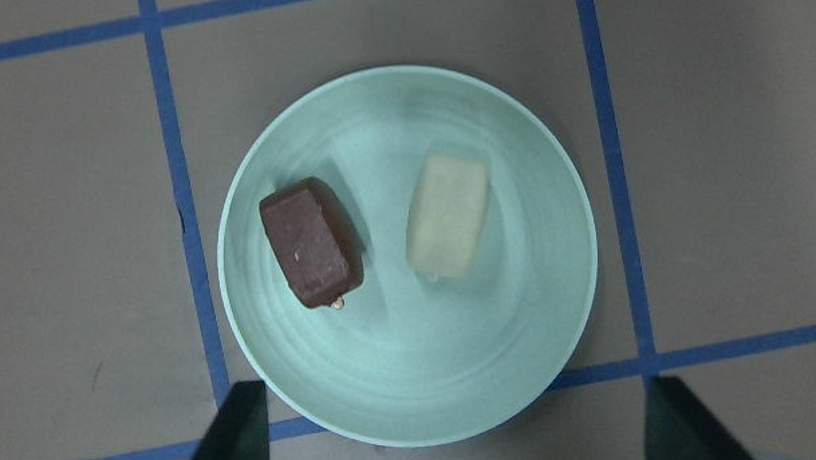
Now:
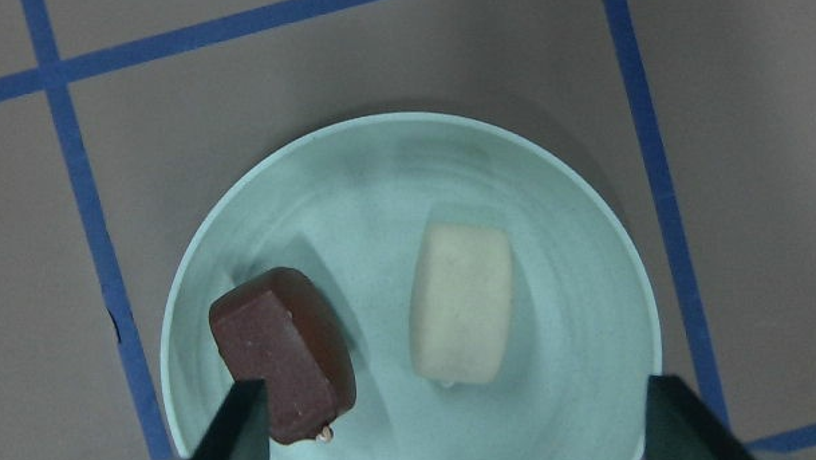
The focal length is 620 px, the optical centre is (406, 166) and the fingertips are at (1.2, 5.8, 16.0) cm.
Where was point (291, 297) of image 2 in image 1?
[321, 196]
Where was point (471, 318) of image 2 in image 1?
[452, 219]
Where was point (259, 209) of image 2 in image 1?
[300, 134]
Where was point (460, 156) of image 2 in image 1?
[456, 106]
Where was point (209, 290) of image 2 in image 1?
[257, 193]
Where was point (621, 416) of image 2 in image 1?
[564, 317]
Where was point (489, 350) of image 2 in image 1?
[465, 246]
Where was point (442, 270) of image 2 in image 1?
[434, 183]
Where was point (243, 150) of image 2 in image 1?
[290, 91]
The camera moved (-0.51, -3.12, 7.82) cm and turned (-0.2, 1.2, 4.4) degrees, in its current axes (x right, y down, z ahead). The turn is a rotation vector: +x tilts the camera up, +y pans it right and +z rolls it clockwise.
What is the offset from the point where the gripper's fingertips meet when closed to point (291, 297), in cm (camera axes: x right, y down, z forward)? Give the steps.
Match in image 1: (321, 196)
Lens distortion: small
Corrected for the turn = (321, 196) rotated by (0.2, -1.2, -4.4) degrees = (310, 201)
Shift in y = 201 - 297 = -96 px
Pixels from centre = 201 - 166 = 35 px
Depth = (focal length * move down - pixels from centre * move ahead) / shift = (620 * (-3.12) - 35 * 7.82) / (-96) = (-1934.4 - 273.7) / (-96) = -2208.1 / (-96) = 23.0 cm
Right of the camera = (x - centre x) * depth / focal length = (291 - 406) * 23.0 / 620 = -4.3 cm
Down from the camera = (y - centre y) * depth / focal length = (297 - 166) * 23.0 / 620 = 4.9 cm
From the fingertips = (right, down, depth) - fingertips = (-4.3, 4.9, 23.0) - (1.2, 5.8, 16.0) = (-5.5, -0.9, 7.0) cm
Between the fingers? no
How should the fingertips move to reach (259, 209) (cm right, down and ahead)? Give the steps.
Match in image 1: (300, 134)
Lens distortion: small
Corrected for the turn = (300, 134) rotated by (0.2, -1.2, -4.4) degrees = (284, 140)
Shift in y = 140 - 209 = -69 px
Pixels from centre = 140 - 166 = -26 px
Depth = (focal length * move down - pixels from centre * move ahead) / shift = (620 * (-3.12) - (-26) * 7.82) / (-69) = (-1934.4 - (-203.32)) / (-69) = -1731.08 / (-69) = 25.1 cm
Right of the camera = (x - centre x) * depth / focal length = (259 - 406) * 25.1 / 620 = -6.0 cm
Down from the camera = (y - centre y) * depth / focal length = (209 - 166) * 25.1 / 620 = 1.7 cm
From the fingertips = (right, down, depth) - fingertips = (-6.0, 1.7, 25.1) - (1.2, 5.8, 16.0) = (-7.2, -4.1, 9.1) cm
Between the fingers? no
